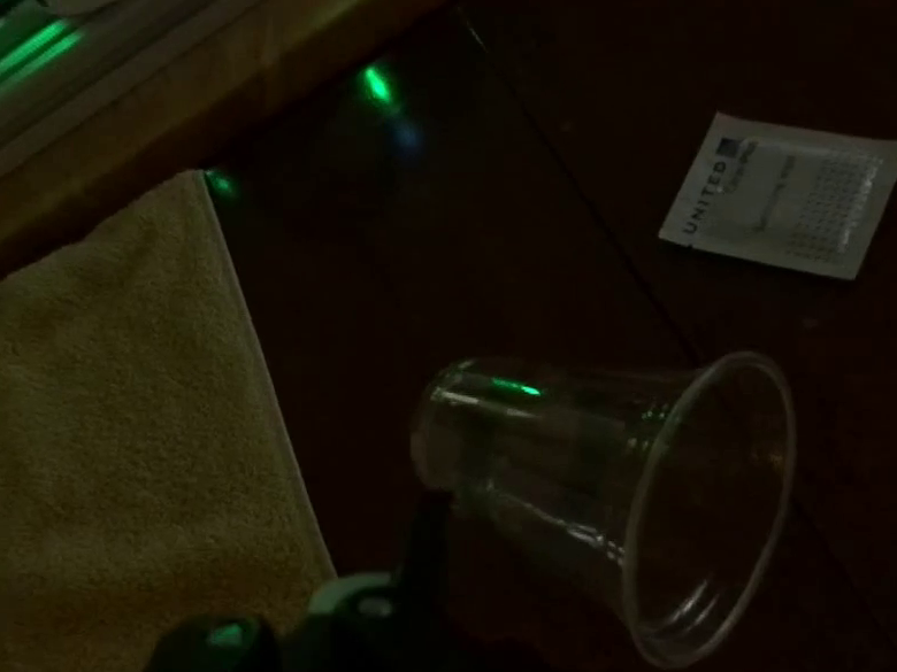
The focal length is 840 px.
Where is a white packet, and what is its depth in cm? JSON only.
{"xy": [787, 197], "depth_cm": 32.5}
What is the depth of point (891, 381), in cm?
28.7
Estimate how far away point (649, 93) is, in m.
0.37
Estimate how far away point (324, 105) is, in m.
0.46
